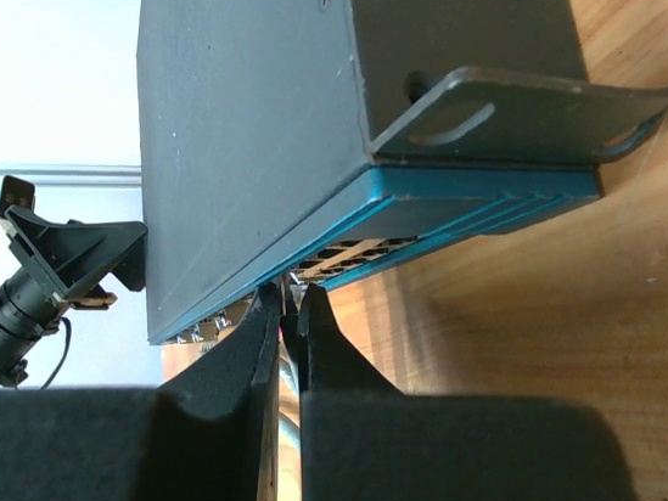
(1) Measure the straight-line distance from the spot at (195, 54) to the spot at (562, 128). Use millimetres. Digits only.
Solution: 161
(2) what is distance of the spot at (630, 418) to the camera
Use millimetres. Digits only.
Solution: 84
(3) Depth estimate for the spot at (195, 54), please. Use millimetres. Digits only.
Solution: 193
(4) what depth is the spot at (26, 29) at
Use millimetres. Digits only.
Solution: 824
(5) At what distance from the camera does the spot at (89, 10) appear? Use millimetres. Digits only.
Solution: 867
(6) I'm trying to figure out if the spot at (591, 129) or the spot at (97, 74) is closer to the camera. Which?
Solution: spot at (591, 129)
